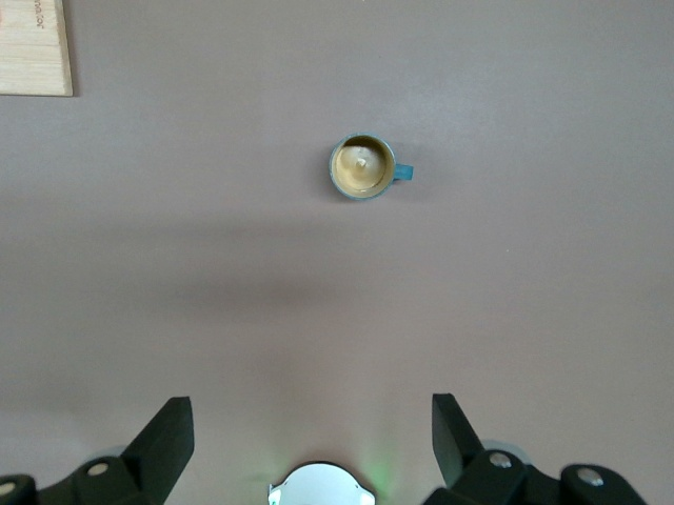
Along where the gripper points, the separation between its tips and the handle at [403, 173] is 42 centimetres.
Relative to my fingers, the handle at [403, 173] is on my right.
